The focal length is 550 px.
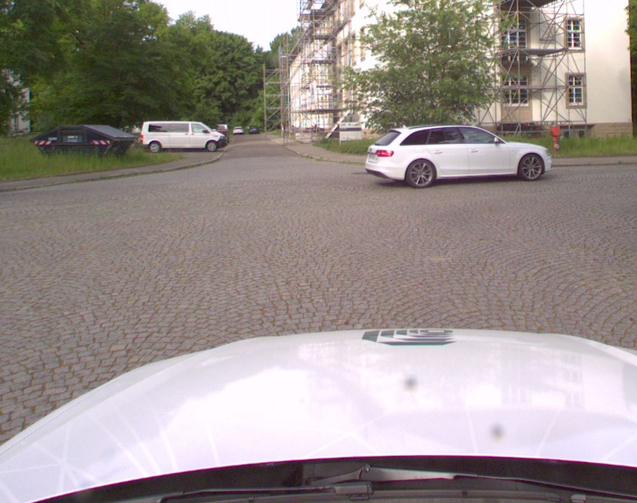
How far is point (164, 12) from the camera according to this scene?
2235 inches

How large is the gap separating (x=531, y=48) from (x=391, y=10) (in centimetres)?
823

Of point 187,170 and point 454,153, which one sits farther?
point 187,170

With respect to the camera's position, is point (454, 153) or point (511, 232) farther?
point (454, 153)

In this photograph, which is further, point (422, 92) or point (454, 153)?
point (422, 92)

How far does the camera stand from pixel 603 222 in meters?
7.71

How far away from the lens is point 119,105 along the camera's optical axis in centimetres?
4831

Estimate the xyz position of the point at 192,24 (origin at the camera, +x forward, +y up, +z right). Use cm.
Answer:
(6142, 2515, -1423)

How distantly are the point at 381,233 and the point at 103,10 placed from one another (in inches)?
2200

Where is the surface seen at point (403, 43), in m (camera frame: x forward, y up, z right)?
(24.23, 9.45, 3.93)

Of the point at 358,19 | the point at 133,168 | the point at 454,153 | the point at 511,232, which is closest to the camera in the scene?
the point at 511,232

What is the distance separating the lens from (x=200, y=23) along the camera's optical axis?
200 feet

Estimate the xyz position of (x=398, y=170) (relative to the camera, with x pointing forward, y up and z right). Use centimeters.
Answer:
(1224, 176, 181)

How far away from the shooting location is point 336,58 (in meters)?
45.2

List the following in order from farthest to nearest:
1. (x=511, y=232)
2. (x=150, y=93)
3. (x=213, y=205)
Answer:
(x=150, y=93)
(x=213, y=205)
(x=511, y=232)

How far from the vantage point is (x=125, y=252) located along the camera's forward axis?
23.5 ft

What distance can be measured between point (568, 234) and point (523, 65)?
27.7 meters

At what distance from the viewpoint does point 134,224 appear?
29.7 feet

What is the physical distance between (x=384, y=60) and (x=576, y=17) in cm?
1420

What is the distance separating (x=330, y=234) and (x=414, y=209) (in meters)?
2.40

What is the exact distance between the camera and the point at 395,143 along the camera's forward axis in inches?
484

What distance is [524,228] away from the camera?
758 cm

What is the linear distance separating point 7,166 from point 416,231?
16955mm
